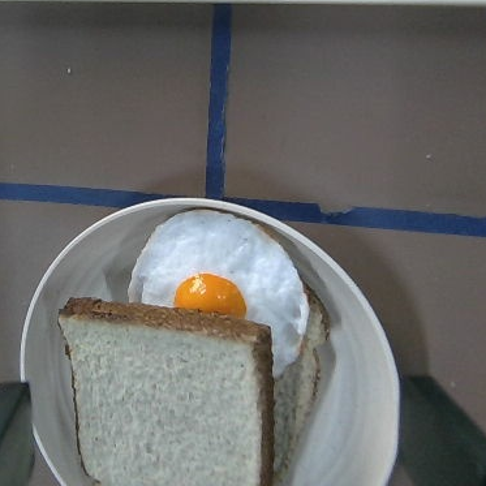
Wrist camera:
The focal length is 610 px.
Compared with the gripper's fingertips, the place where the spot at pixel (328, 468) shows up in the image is lower.
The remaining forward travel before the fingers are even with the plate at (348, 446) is 13.2 centimetres.
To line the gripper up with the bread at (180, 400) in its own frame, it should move 0.6 centimetres left and 6.9 centimetres down.
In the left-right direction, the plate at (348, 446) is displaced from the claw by 7.8 centimetres right.
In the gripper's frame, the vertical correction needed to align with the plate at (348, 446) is 9.4 centimetres down.
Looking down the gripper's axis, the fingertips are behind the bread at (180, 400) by 13.0 centimetres.
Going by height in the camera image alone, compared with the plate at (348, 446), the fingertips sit higher.
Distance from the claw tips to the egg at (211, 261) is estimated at 13.9 centimetres.
